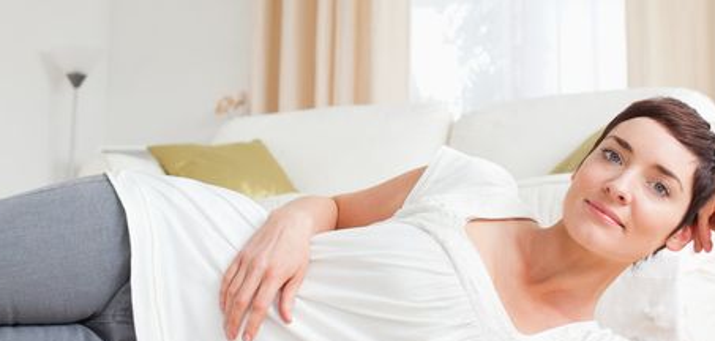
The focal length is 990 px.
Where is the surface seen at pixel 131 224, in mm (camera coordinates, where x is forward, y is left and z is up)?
(1365, 305, -74)

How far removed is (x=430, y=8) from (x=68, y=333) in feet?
11.3

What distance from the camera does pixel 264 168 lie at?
11.0 feet

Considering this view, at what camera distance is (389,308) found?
4.26 ft

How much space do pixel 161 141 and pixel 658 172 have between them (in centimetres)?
425

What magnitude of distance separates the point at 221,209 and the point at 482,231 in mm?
378

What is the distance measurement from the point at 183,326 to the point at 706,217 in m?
0.73

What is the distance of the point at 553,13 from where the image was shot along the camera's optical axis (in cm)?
426

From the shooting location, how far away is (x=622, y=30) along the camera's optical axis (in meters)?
4.12

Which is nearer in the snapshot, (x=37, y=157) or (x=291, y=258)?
(x=291, y=258)

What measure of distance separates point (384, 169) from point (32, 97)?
93.8 inches

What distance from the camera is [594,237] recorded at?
4.25 feet

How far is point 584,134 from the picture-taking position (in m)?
2.85

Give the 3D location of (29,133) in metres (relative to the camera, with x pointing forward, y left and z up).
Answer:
(4.92, 1.58, 0.18)

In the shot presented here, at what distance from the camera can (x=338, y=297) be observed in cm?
133

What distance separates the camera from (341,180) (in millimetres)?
3297

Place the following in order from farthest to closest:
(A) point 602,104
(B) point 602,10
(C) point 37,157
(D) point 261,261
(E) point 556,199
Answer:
(C) point 37,157 → (B) point 602,10 → (A) point 602,104 → (E) point 556,199 → (D) point 261,261

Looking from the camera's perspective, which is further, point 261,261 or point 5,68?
point 5,68

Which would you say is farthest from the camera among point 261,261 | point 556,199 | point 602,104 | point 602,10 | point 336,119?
point 602,10

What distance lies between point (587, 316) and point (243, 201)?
1.76ft

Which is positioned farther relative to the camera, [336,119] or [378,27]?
[378,27]

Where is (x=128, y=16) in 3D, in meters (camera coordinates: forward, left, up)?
(5.42, 1.22, 0.82)

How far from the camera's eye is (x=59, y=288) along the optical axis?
1.34 meters
